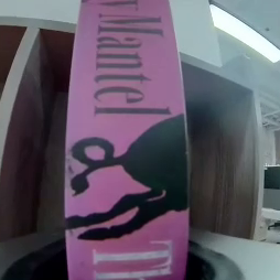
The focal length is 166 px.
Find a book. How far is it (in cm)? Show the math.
Pixel: (128, 173)
Edges: (65, 184), (187, 184)
Size in the image = 187 - 65 = 122 px
Physical size: about 4.3 cm
Depth = focal length * physical size / size in the image = 166 * 4.3 / 122 = 5.9 cm
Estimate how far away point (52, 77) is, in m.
0.199
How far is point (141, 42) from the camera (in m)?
0.062
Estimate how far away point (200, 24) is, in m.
0.367
